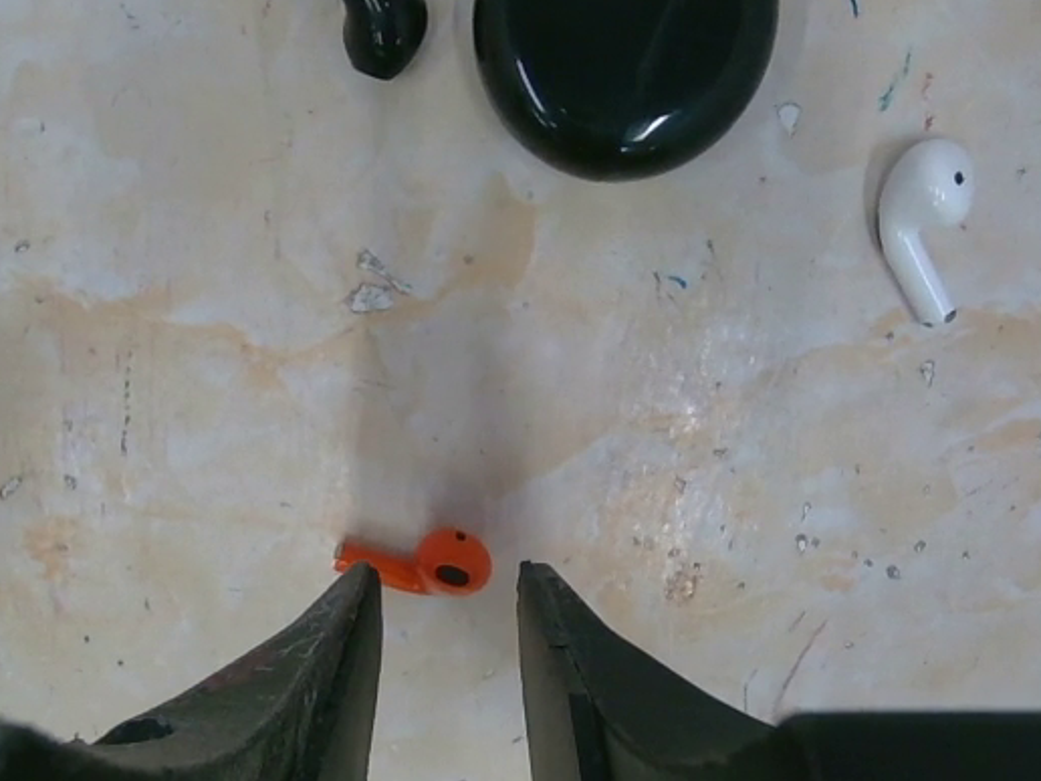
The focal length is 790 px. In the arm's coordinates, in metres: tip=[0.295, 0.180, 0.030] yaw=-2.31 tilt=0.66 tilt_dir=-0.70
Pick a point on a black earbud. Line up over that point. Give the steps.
Black earbud: pixel (386, 17)
Where the gripper would land: (456, 556)
Gap right in the picture ~ -0.013 m
Gap up in the picture ~ 0.097 m
Picture right, in the arm's axes = (cos(yaw), sin(yaw)) = (cos(-2.31), sin(-2.31)) = (-0.674, -0.739)
Picture up, in the arm's axes = (-sin(yaw), cos(yaw)) = (0.739, -0.674)
Move = gap right * picture right + gap up * picture up = -0.013 * (-0.674, -0.739) + 0.097 * (0.739, -0.674) = (0.080, -0.056) m
Target = tip + move = (0.295, 0.180) + (0.080, -0.056) = (0.375, 0.124) m
Length of the move = sqrt(0.080**2 + (-0.056)**2) = 0.098 m
Lined up before moving (within 0.02 m)? 0.098 >= 0.02, so no
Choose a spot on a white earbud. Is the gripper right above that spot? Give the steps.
White earbud: pixel (929, 188)
Where the gripper would land: (456, 556)
Gap right in the picture ~ 0.084 m
Gap up in the picture ~ 0.071 m
Picture right, in the arm's axes = (cos(yaw), sin(yaw)) = (cos(-2.31), sin(-2.31)) = (-0.674, -0.739)
Picture up, in the arm's axes = (-sin(yaw), cos(yaw)) = (0.739, -0.674)
Move = gap right * picture right + gap up * picture up = 0.084 * (-0.674, -0.739) + 0.071 * (0.739, -0.674) = (-0.004, -0.110) m
Target = tip + move = (0.295, 0.180) + (-0.004, -0.110) = (0.291, 0.070) m
Length of the move = sqrt((-0.004)**2 + (-0.110)**2) = 0.110 m
Lined up (within 0.02 m)? 0.110 >= 0.02, so no
